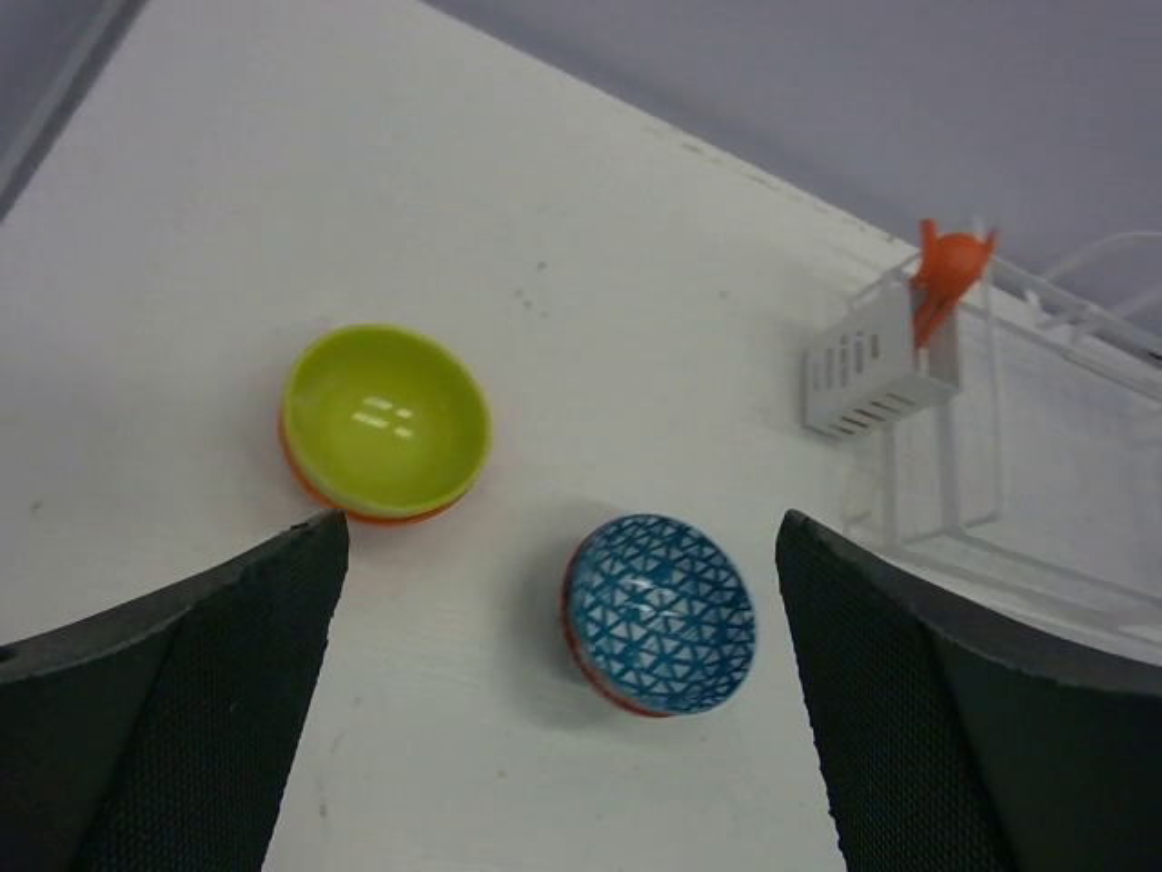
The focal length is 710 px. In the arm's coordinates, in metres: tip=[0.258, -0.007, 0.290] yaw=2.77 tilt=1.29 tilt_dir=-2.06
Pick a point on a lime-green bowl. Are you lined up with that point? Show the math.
Lime-green bowl: at (385, 431)
Going straight down, the gripper lands at: (378, 686)
Gap right in the picture ≈ -0.016 m
Gap up in the picture ≈ 0.140 m
Picture right, in the arm's axes = (cos(yaw), sin(yaw)) = (cos(2.77), sin(2.77)) = (-0.932, 0.363)
Picture up, in the arm's axes = (-sin(yaw), cos(yaw)) = (-0.363, -0.932)
Move = gap right × picture right + gap up × picture up = -0.016 × (-0.932, 0.363) + 0.140 × (-0.363, -0.932) = (-0.036, -0.136) m
New position = tip + move = (0.258, -0.007) + (-0.036, -0.136) = (0.222, -0.143) m
Length of the move = √((-0.036)² + (-0.136)²) = 0.141 m
Lined up (within 0.02 m)? 0.141 ≥ 0.02, so no
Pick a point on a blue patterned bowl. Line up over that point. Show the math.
Blue patterned bowl: at (656, 604)
Going straight down, the gripper lands at: (378, 686)
Gap right in the picture ≈ 0.164 m
Gap up in the picture ≈ 0.054 m
Picture right, in the arm's axes = (cos(yaw), sin(yaw)) = (cos(2.77), sin(2.77)) = (-0.932, 0.363)
Picture up, in the arm's axes = (-sin(yaw), cos(yaw)) = (-0.363, -0.932)
Move = gap right × picture right + gap up × picture up = 0.164 × (-0.932, 0.363) + 0.054 × (-0.363, -0.932) = (-0.172, 0.009) m
New position = tip + move = (0.258, -0.007) + (-0.172, 0.009) = (0.086, 0.002) m
Length of the move = √((-0.172)² + 0.009²) = 0.172 m
Lined up to begin with (within 0.02 m)? 0.172 ≥ 0.02, so no
